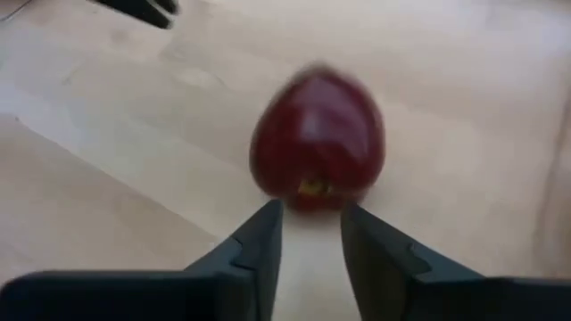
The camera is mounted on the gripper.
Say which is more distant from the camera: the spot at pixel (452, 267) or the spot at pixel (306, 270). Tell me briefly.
Probably the spot at pixel (306, 270).
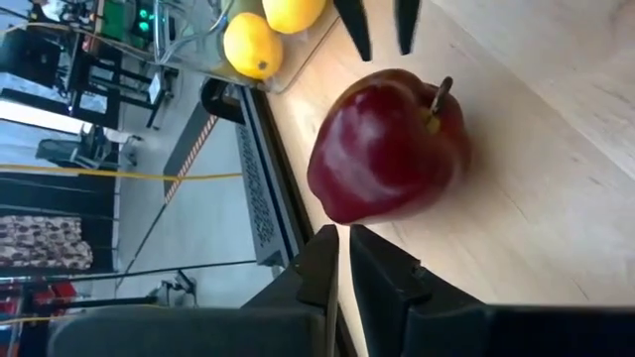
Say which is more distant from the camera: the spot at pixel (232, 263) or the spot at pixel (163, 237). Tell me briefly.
Probably the spot at pixel (163, 237).
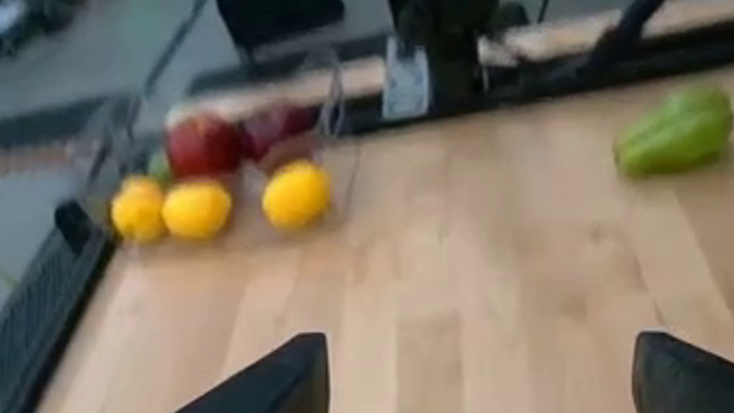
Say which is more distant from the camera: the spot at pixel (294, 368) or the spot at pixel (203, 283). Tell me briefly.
Probably the spot at pixel (203, 283).
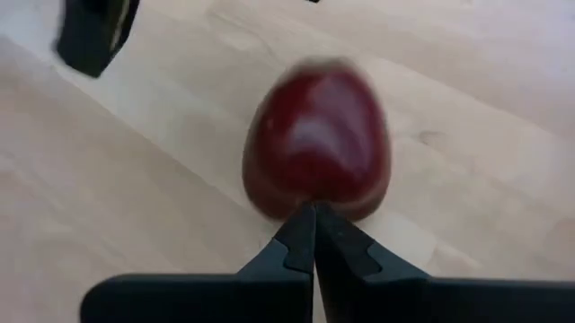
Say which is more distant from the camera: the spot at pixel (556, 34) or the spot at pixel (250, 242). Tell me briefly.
Probably the spot at pixel (556, 34).
